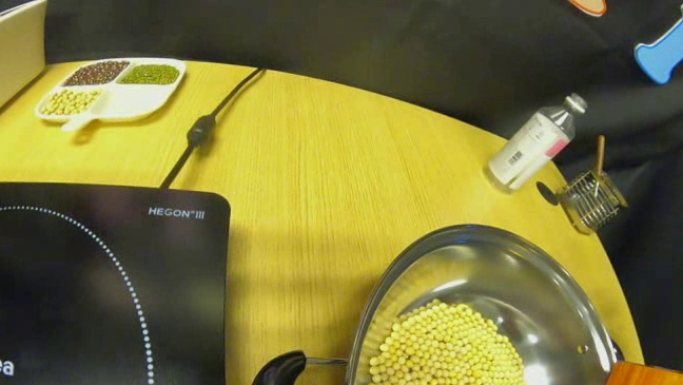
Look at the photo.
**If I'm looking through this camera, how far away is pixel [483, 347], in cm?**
approx. 21.8 centimeters

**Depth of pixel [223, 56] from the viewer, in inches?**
approx. 17.5 inches

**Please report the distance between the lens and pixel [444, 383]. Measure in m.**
approx. 0.187 meters

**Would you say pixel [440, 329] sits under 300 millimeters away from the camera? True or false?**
true

